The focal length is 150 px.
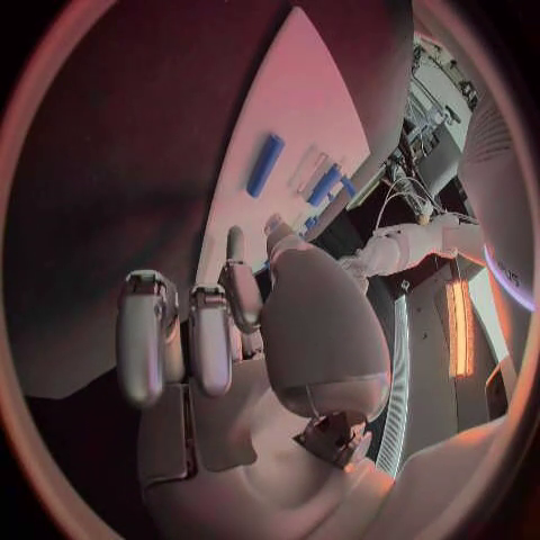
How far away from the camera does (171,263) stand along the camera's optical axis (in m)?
0.149

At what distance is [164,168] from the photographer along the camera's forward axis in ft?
0.246

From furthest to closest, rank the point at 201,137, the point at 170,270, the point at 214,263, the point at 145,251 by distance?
1. the point at 214,263
2. the point at 170,270
3. the point at 145,251
4. the point at 201,137

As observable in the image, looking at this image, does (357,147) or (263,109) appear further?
(357,147)

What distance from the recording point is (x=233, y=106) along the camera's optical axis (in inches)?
2.92

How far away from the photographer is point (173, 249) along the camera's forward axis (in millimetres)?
136

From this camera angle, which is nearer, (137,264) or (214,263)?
(137,264)

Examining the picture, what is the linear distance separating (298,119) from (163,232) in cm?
14.4

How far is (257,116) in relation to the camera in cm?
8.7

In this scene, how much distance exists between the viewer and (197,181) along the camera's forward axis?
10.2 cm

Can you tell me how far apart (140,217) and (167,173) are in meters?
0.034

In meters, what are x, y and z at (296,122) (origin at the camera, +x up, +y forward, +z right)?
(0.107, 0.111, 0.027)

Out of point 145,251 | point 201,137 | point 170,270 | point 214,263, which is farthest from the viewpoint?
point 214,263

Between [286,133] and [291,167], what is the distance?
0.048 meters

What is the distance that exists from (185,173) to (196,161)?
0.011 metres

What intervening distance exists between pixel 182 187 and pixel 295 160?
0.408 feet

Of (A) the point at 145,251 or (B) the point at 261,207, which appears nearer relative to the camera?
(A) the point at 145,251

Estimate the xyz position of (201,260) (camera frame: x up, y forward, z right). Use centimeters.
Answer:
(0.9, 18.8, -8.5)

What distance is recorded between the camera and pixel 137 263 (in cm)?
11.1

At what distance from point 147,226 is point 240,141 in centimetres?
8.8

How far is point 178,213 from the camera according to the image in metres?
0.111

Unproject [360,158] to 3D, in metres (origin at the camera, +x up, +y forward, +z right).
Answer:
(0.208, 0.276, 0.218)

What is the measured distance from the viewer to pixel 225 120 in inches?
3.13
